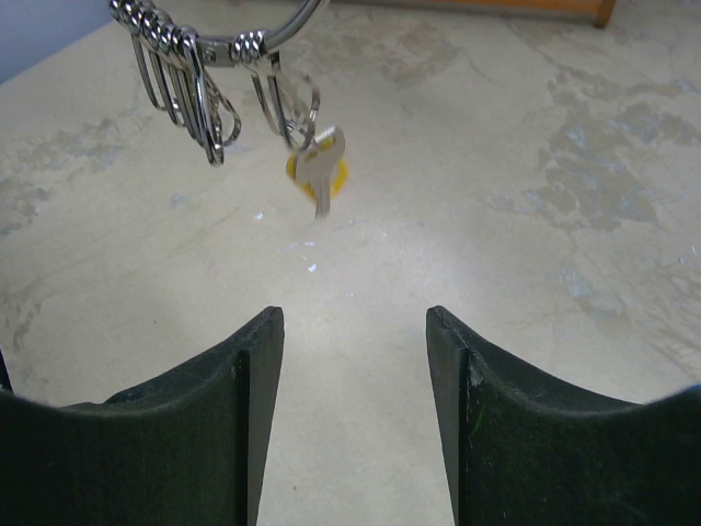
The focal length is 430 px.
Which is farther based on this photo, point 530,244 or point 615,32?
point 615,32

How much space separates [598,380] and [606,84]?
257 mm

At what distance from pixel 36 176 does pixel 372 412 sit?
1.348ft

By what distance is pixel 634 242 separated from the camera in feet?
0.960

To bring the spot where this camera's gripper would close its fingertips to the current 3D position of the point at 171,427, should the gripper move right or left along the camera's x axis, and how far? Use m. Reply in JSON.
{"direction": "left", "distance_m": 0.025}

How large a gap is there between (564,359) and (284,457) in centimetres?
18.4

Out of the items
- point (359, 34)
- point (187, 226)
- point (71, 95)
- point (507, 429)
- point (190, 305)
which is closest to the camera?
point (507, 429)

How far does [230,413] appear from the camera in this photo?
0.285 ft

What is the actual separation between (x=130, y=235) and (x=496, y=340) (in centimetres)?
31.1

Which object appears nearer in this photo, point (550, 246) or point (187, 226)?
point (550, 246)

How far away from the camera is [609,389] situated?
25.2 centimetres

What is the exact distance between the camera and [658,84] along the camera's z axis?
1.158 feet

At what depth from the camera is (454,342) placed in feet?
0.356

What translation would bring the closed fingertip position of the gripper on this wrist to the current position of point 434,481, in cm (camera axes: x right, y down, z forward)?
(4.5, 10.6, 9.6)

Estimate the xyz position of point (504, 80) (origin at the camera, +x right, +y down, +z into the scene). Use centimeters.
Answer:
(13.2, -16.9, 38.4)

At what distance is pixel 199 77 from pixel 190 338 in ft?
0.778

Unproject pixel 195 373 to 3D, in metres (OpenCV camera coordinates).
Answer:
(-0.033, 0.021, 0.088)

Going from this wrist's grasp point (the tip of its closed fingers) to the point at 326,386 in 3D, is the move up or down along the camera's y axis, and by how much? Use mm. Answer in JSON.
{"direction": "down", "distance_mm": 61}

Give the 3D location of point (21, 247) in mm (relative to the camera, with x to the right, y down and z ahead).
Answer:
(-305, -20, 385)

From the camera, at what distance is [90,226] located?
0.384 m

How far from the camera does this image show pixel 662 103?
0.344 meters

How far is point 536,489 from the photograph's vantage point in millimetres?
63

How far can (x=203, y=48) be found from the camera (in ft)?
0.369

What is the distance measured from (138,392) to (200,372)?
0.014m

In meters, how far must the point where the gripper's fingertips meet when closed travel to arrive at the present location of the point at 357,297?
0.158

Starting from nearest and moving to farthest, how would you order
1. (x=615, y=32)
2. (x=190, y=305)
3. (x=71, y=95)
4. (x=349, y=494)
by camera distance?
(x=349, y=494)
(x=190, y=305)
(x=615, y=32)
(x=71, y=95)
